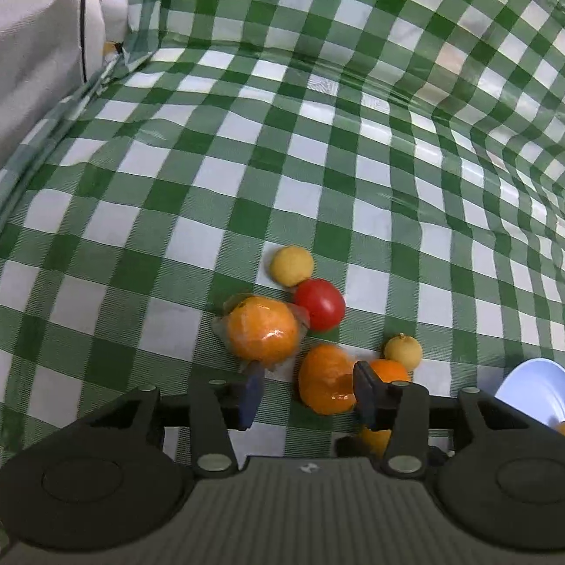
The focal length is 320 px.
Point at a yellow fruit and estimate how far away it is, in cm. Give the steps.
Location: (292, 264)
Endpoints: (271, 276), (311, 254)
Size in the image = sqrt((311 - 271)^2 + (276 - 254)^2) = 46 px
Physical size: about 2.8 cm
Distance from the camera = focal length * physical size / size in the image = 320 * 2.8 / 46 = 19.5 cm
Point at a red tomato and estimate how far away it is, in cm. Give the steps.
Location: (316, 295)
Endpoints: (307, 279), (334, 326)
Size in the image = sqrt((334 - 307)^2 + (326 - 279)^2) = 54 px
Physical size: about 3.3 cm
Distance from the camera = focal length * physical size / size in the image = 320 * 3.3 / 54 = 19.6 cm
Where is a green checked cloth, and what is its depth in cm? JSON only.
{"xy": [466, 163], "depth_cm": 32.1}
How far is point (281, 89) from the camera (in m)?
0.285
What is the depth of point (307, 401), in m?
0.171
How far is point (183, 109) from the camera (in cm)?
23.5
